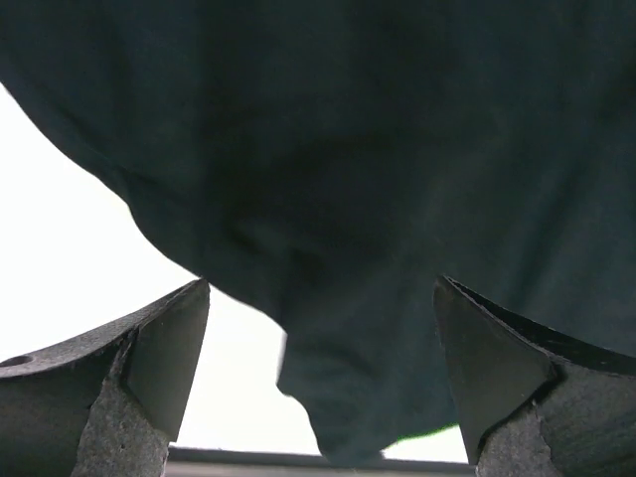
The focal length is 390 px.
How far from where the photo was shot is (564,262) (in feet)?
0.580

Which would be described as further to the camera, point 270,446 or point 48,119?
point 270,446

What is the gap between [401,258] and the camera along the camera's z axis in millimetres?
175

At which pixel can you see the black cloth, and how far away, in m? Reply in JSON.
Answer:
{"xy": [397, 149], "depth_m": 0.155}

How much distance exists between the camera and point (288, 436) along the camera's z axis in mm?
219

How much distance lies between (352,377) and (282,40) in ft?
0.517

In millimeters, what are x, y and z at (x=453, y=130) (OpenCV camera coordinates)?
(51, -43, 153)

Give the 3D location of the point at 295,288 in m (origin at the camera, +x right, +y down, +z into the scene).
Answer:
(-0.013, 0.022, 0.179)

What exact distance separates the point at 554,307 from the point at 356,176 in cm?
11.7

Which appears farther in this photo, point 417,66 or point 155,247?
point 155,247

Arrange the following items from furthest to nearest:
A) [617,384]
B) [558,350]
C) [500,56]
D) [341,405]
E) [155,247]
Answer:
[341,405], [155,247], [500,56], [558,350], [617,384]

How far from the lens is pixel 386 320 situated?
0.187 m

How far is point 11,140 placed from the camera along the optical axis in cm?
15.4

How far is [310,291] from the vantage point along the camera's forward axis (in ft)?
0.590

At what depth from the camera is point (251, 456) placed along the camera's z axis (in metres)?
0.224

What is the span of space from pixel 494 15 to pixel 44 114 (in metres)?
0.171

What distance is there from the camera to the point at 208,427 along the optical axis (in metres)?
0.216

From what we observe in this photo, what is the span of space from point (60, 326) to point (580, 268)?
249 millimetres
